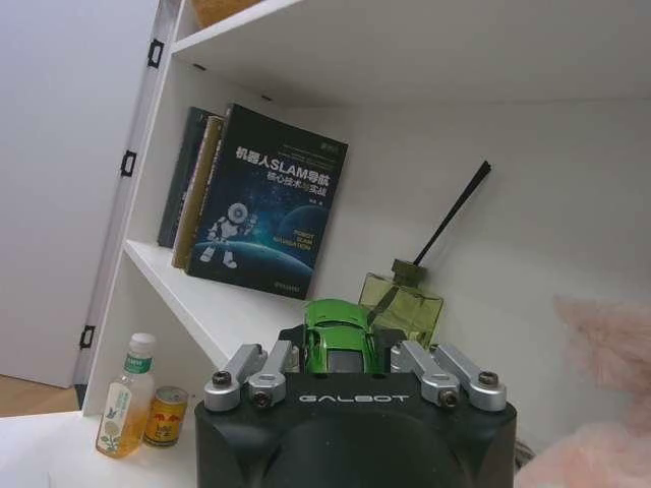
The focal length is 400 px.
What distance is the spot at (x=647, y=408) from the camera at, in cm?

22.7cm

